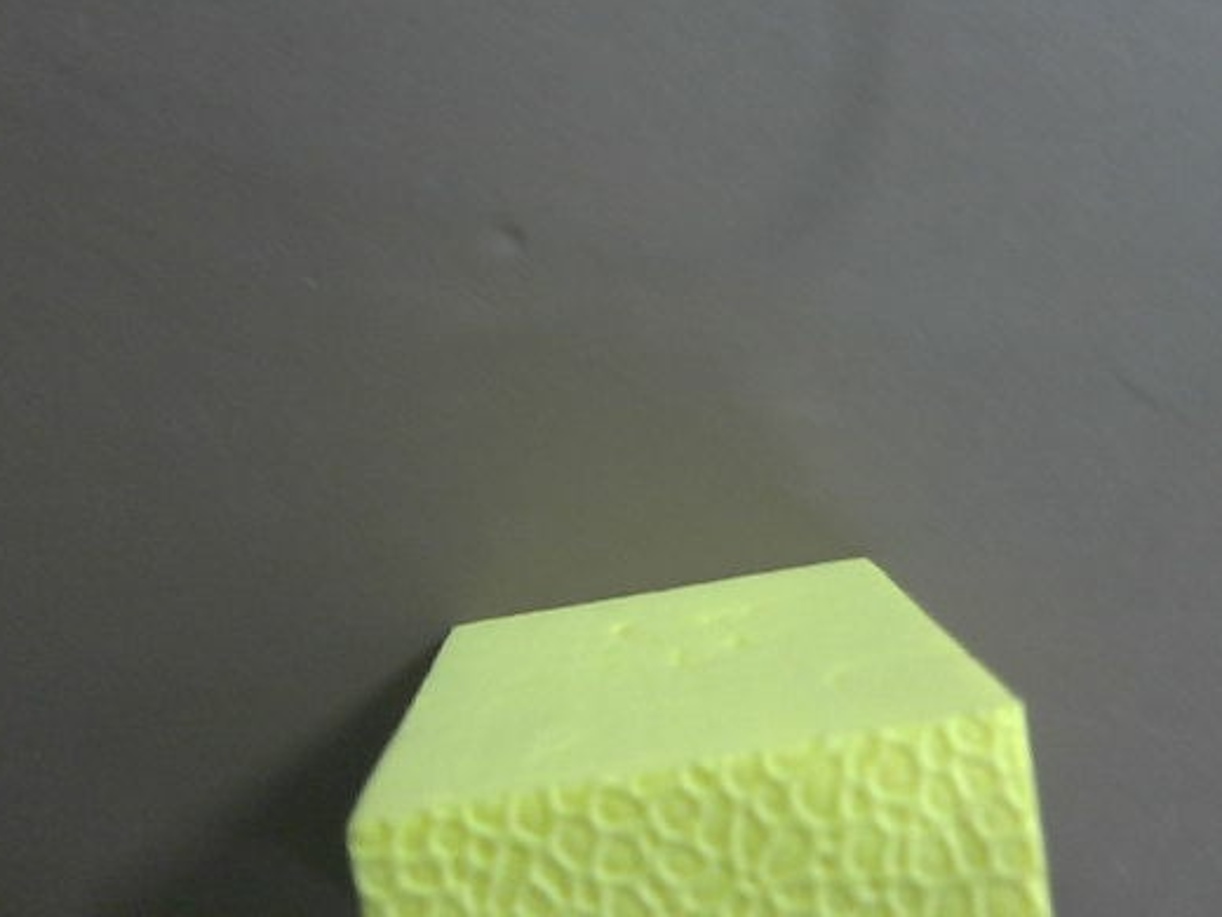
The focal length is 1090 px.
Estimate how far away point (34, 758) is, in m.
0.156
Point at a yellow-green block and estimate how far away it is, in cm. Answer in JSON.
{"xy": [717, 779], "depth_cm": 9.7}
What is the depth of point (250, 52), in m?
0.153
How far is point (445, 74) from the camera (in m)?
0.154
